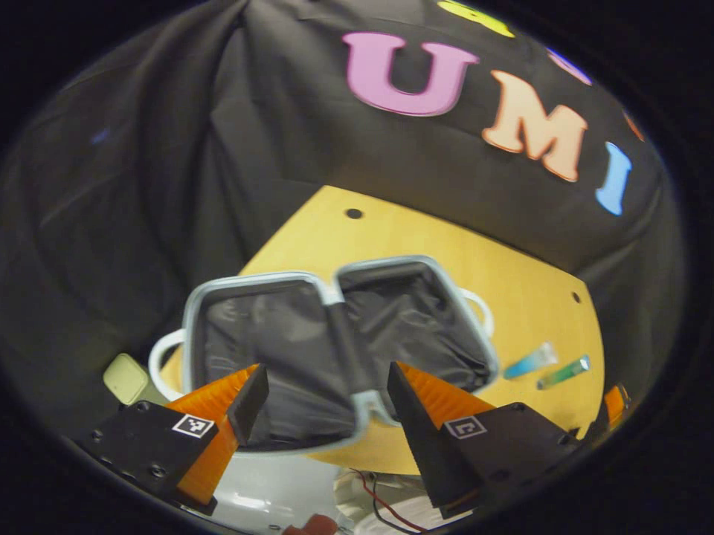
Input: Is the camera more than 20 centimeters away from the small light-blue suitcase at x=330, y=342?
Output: yes
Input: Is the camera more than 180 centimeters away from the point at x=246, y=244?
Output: no
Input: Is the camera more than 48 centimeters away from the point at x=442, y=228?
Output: yes
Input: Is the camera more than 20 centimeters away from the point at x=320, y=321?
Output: yes
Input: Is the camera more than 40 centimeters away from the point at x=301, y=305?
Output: no
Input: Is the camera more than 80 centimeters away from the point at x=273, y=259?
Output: no
